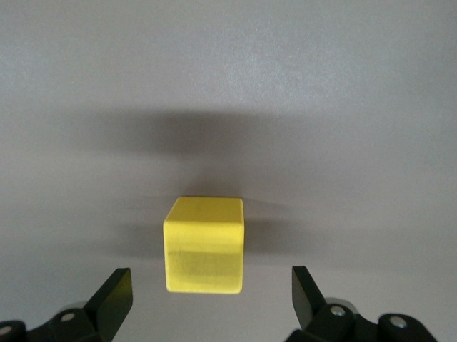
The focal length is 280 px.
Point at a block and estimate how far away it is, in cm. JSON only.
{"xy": [205, 246], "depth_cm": 17.3}
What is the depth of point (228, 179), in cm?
21.0
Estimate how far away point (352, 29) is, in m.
0.182
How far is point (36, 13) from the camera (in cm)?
18.4
